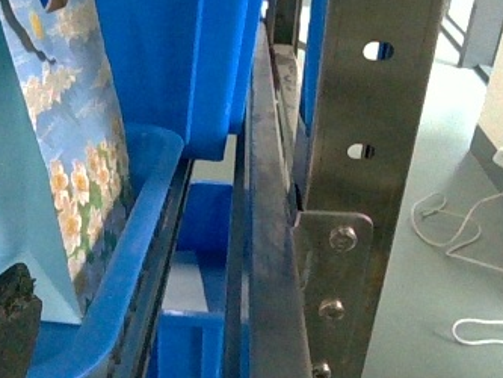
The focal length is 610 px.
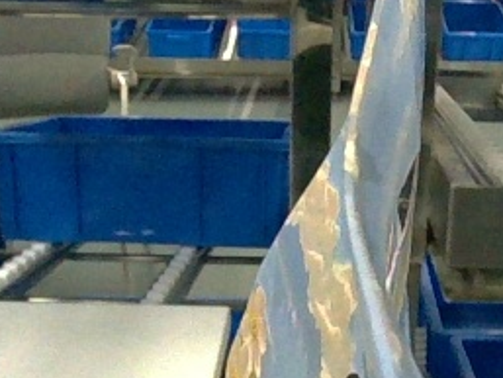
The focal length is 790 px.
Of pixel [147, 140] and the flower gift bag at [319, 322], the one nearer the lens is the flower gift bag at [319, 322].
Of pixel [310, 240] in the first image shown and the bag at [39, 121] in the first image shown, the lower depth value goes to the bag at [39, 121] in the first image shown.
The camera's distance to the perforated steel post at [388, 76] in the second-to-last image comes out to 10 inches.
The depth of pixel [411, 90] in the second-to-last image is 10 inches.
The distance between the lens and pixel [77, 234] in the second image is 47 inches.
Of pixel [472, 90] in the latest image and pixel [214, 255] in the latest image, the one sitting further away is pixel [472, 90] in the latest image.
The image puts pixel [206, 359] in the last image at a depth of 28 inches.
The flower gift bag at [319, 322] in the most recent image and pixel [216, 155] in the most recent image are 40 inches apart.
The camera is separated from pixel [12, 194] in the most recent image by 47 inches.
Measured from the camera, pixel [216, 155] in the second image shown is 44 inches away.
